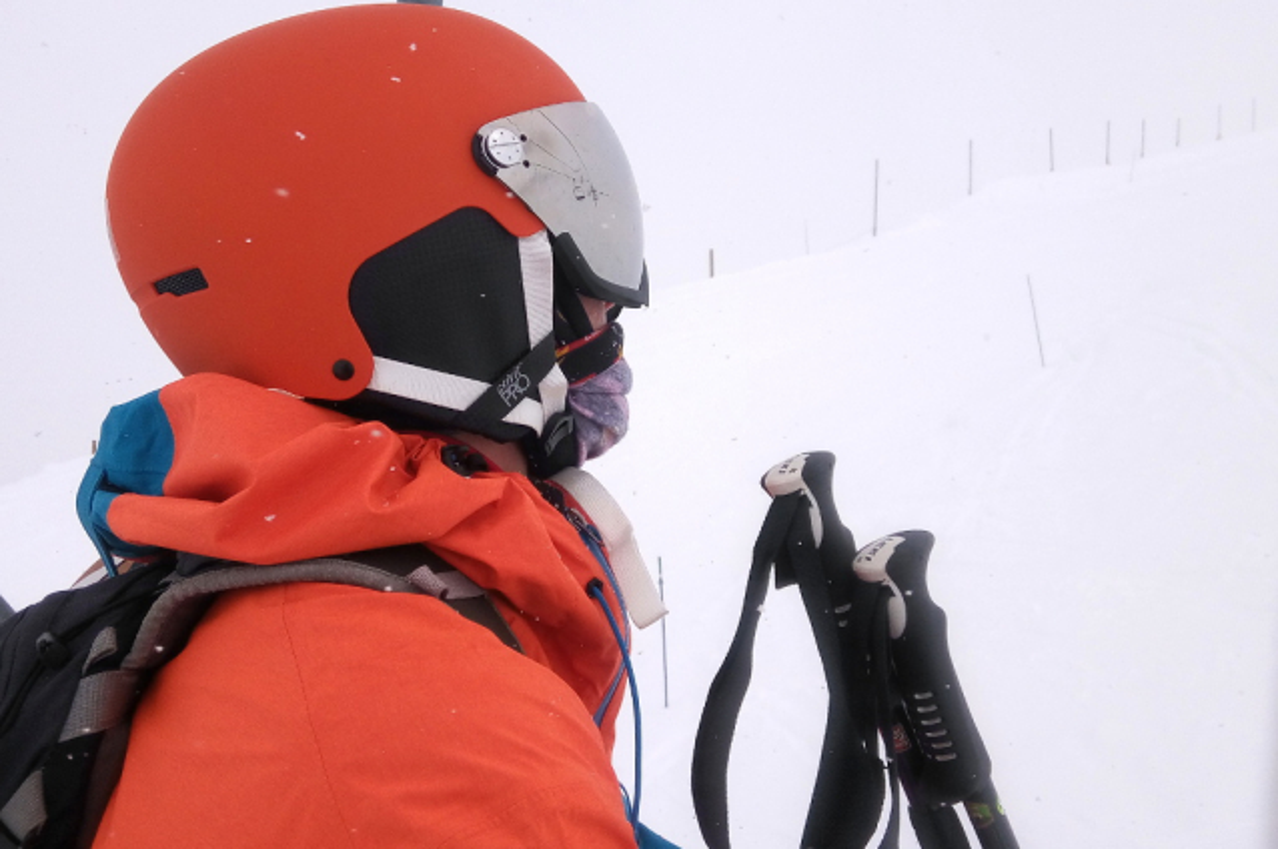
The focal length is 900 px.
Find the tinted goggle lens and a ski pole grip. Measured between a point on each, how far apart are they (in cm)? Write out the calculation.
Tinted goggle lens: pixel (573, 193), depth ≈ 54.6 cm
Ski pole grip: pixel (926, 671), depth ≈ 44.2 cm
Gap in the image plane ≈ 32.0 cm
Depth gap = 54.6 − 44.2 = 10.4 cm
Total distance = √(gap in the image plane² + depth gap²) = √(32.0² + 10.4²) = 33.6 cm
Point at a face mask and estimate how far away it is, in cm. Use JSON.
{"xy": [601, 411], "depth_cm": 57.9}
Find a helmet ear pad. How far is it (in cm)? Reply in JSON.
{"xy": [445, 321], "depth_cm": 48.2}
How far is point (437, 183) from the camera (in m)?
0.486
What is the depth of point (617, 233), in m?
0.578
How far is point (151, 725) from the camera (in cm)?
32.1
